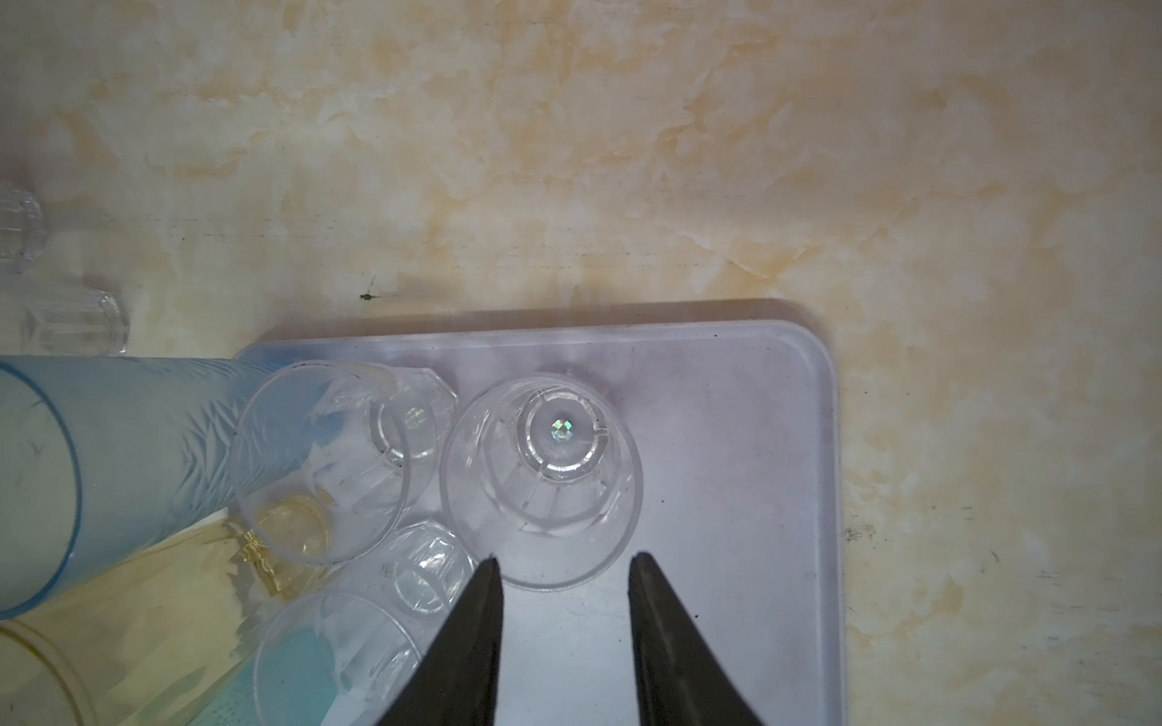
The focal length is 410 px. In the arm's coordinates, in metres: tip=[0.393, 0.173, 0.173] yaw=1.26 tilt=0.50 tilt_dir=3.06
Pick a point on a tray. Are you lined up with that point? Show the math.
Tray: at (724, 503)
Spot straight below the gripper: (591, 439)
Gap right in the picture: about 0.079 m
Gap up in the picture: about -0.034 m
Picture right, in the arm's axes = (cos(yaw), sin(yaw)) = (cos(1.26), sin(1.26)) = (0.306, 0.952)
Picture up, in the arm's axes = (-sin(yaw), cos(yaw)) = (-0.952, 0.306)
Move = gap right * picture right + gap up * picture up = 0.079 * (0.306, 0.952) + (-0.034) * (-0.952, 0.306) = (0.057, 0.065) m
New position = tip + move = (0.393, 0.173) + (0.057, 0.065) = (0.450, 0.238) m
Length of the move = sqrt(0.057^2 + 0.065^2) = 0.086 m
Lined up (within 0.02 m)? 0.086 >= 0.02, so no
